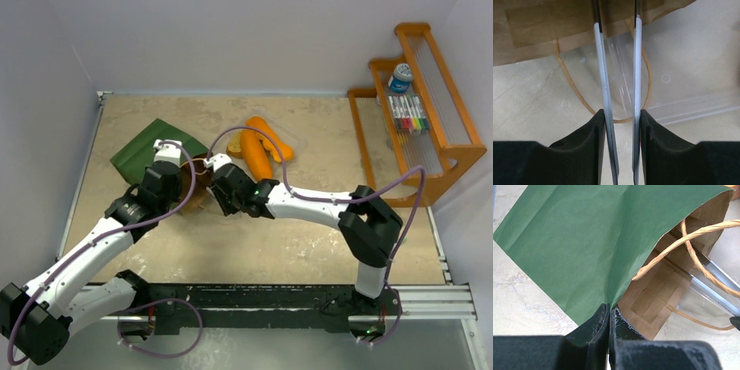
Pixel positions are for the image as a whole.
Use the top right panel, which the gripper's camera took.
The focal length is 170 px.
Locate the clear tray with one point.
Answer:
[697, 77]

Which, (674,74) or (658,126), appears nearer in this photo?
(658,126)

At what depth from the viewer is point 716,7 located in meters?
0.188

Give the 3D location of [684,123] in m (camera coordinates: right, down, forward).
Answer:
(0.088, 0.040, 0.211)

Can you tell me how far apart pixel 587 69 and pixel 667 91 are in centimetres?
10.4

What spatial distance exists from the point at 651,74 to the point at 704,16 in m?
0.093

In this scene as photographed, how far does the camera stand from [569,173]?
56 mm

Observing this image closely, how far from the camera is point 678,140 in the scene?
7.8cm

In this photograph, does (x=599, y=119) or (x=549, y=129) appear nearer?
(x=599, y=119)

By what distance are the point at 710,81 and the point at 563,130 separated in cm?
19.8

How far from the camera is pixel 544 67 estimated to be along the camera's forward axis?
0.702 ft

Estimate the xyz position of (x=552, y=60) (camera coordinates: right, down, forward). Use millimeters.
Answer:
(-79, -40, 212)

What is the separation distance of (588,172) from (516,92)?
0.196 meters

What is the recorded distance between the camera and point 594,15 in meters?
0.155

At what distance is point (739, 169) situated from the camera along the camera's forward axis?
0.098ft

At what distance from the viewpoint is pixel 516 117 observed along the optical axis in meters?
0.227

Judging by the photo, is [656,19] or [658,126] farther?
[656,19]

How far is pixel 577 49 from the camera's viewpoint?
207mm
